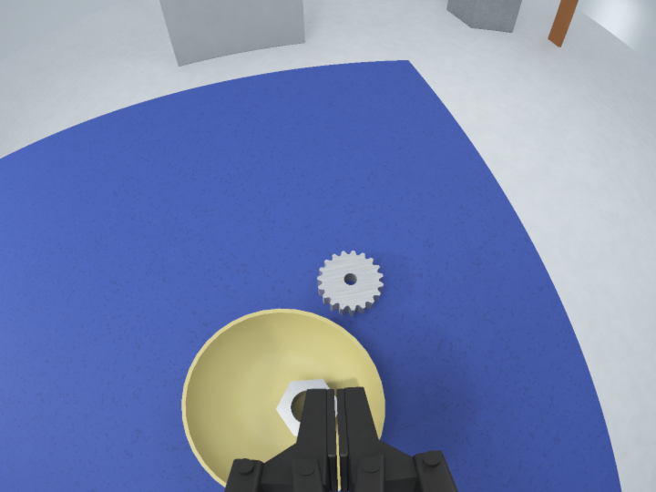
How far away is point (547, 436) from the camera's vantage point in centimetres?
20.8

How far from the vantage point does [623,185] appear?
3.889 ft

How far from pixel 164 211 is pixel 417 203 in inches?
10.43

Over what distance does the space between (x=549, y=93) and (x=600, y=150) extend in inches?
19.35

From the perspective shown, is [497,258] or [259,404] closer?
[259,404]

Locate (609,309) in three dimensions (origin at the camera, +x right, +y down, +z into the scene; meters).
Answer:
(0.975, 0.220, 0.873)

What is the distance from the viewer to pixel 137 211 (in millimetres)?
331

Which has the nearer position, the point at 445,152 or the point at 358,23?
the point at 445,152

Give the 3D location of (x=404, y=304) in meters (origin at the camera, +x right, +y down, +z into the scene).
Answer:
(0.064, 0.049, 0.276)

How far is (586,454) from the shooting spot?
19.3 centimetres

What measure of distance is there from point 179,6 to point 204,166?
1.681 metres

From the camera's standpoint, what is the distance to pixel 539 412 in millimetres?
220

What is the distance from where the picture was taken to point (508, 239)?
30.9 centimetres

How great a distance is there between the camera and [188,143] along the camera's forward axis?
387 millimetres

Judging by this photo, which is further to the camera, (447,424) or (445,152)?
(445,152)

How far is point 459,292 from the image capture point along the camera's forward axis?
280 millimetres

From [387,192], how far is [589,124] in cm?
189.5

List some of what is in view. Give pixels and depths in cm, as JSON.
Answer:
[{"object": "nut", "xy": [291, 396], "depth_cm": 21.3}, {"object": "bowl", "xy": [258, 379], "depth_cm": 24.0}, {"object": "gear", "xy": [350, 272], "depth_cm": 27.6}]
